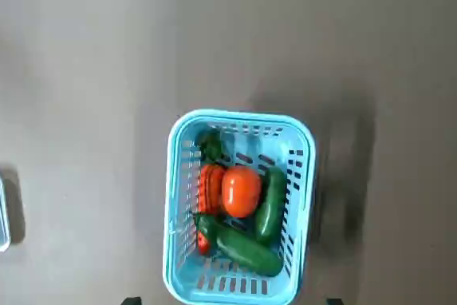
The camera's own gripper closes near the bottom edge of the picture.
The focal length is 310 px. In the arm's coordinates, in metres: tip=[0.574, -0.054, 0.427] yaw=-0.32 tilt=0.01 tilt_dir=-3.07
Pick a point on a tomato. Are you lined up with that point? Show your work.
Tomato: at (240, 192)
Going straight down, the gripper lands at: (249, 200)
Gap right in the picture ≈ -0.015 m
Gap up in the picture ≈ 0.015 m
Picture right, in the arm's axes = (cos(yaw), sin(yaw)) = (cos(-0.32), sin(-0.32)) = (0.949, -0.315)
Picture up, in the arm's axes = (-sin(yaw), cos(yaw)) = (0.315, 0.949)
Move = gap right × picture right + gap up × picture up = -0.015 × (0.949, -0.315) + 0.015 × (0.315, 0.949) = (-0.010, 0.019) m
Target = tip + move = (0.574, -0.054) + (-0.010, 0.019) = (0.564, -0.035) m
Distance to move = √((-0.010)² + 0.019²) = 0.021 m
Lined up (within 0.02 m)? 0.021 ≥ 0.02, so no
